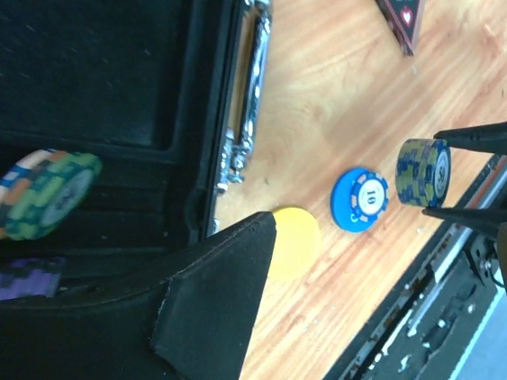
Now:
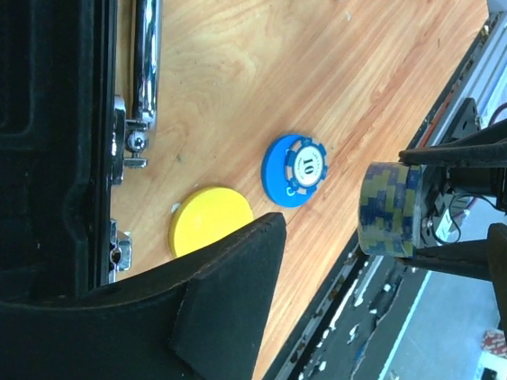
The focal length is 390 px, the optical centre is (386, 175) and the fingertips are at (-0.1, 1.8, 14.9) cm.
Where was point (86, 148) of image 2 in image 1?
[205, 163]
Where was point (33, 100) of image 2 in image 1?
[177, 128]
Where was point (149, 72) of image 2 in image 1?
[252, 112]
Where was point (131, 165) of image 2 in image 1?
[232, 179]
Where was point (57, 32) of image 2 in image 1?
[197, 83]
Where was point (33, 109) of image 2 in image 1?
[176, 135]
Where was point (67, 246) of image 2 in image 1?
[185, 234]
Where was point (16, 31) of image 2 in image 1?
[173, 83]
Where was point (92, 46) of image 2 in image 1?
[218, 92]
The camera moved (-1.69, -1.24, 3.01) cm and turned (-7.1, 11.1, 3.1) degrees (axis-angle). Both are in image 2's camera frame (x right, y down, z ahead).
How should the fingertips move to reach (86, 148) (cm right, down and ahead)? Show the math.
In image 1: (205, 163)
Lens distortion: small
Corrected for the turn = (205, 163) rotated by (7.1, -11.1, -3.1) degrees = (98, 123)
Disparity in y = 123 - 148 = -25 px
Pixels from centre = 123 - 175 = -52 px
Depth = (focal length · move down - pixels from centre · move ahead) / disparity = (390 · (-1.24) - (-52) · 3.01) / (-25) = (-483.6 - (-156.52)) / (-25) = -327.08 / (-25) = 13.1 cm
Right of the camera = (x - centre x) · depth / focal length = (86 - 386) · 13.1 / 390 = -10.1 cm
Down from the camera = (y - centre y) · depth / focal length = (148 - 175) · 13.1 / 390 = -0.9 cm
Offset = (right, down, depth) - fingertips = (-10.1, -0.9, 13.1) - (-0.1, 1.8, 14.9) = (-10.0, -2.7, -1.8) cm
Would the fingertips close on that exact spot? no
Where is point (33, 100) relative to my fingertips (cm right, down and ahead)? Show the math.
In image 1: (177, 128)
Lens distortion: small, but there's too little parallax to triangulate reliably
Depth ≈ 13.1 cm
Right of the camera = (x - centre x) · depth / focal length = (33 - 386) · 13.1 / 390 = -11.9 cm
Down from the camera = (y - centre y) · depth / focal length = (100 - 175) · 13.1 / 390 = -2.5 cm
Offset = (right, down, depth) - fingertips = (-11.9, -2.5, 13.1) - (-0.1, 1.8, 14.9) = (-11.8, -4.3, -1.8) cm
Would the fingertips close on that exact spot? no
